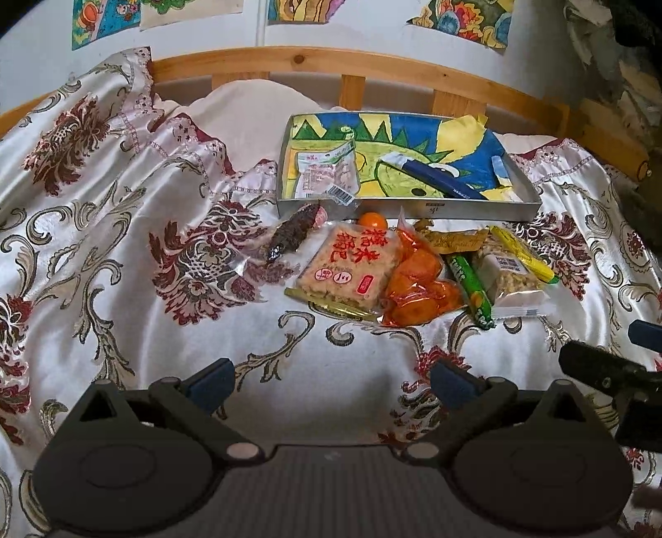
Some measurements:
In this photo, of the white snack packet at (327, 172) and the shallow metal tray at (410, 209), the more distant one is the white snack packet.
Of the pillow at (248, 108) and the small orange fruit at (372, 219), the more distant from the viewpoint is the pillow.
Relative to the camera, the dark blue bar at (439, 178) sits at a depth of 39 cm.
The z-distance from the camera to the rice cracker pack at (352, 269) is 27 cm.
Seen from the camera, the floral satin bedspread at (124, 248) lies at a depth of 22 cm.
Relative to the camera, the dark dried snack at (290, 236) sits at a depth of 29 cm.
